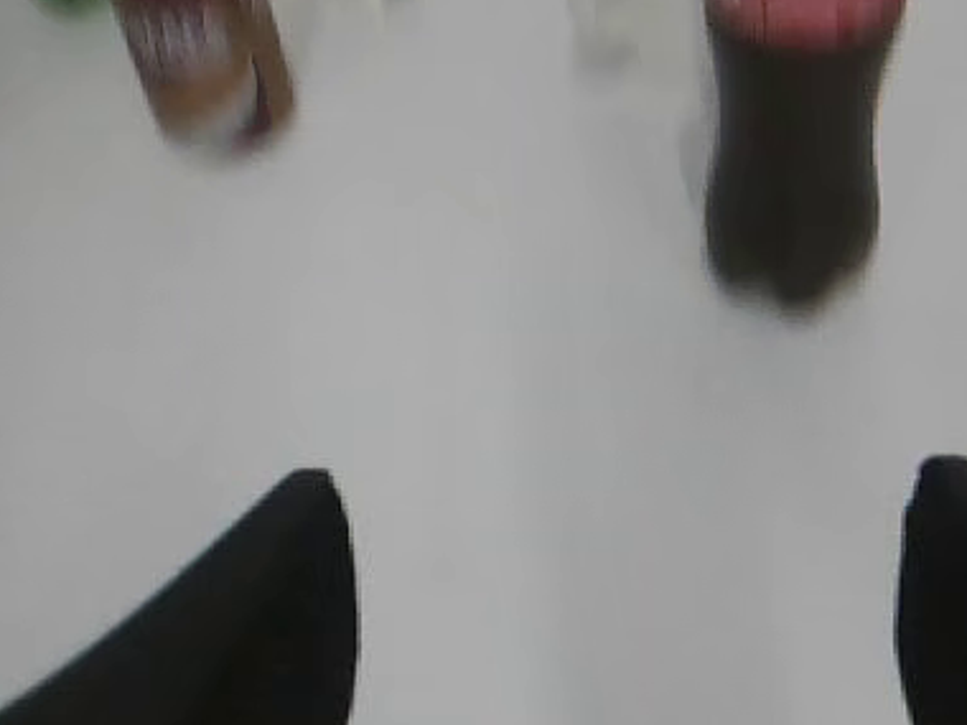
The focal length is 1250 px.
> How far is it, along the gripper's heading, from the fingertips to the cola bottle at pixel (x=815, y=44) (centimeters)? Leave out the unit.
23.4
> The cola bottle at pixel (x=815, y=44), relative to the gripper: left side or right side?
right
